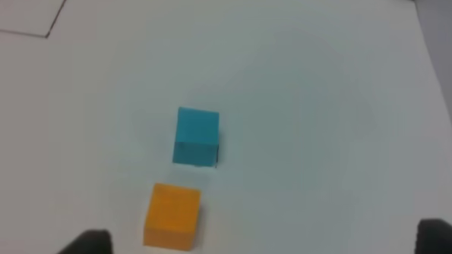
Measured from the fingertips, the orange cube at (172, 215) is 0.26 m away.
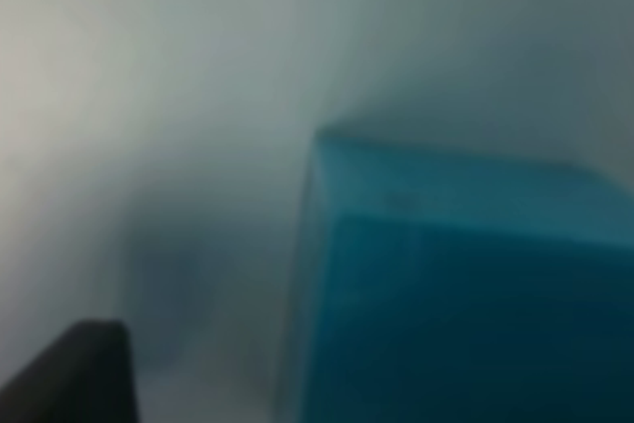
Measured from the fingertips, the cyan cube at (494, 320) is 0.03 m away.
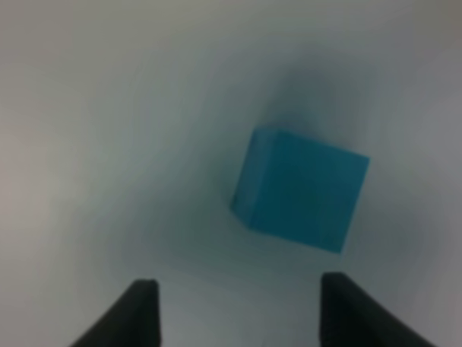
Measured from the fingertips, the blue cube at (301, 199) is 0.07 m away.
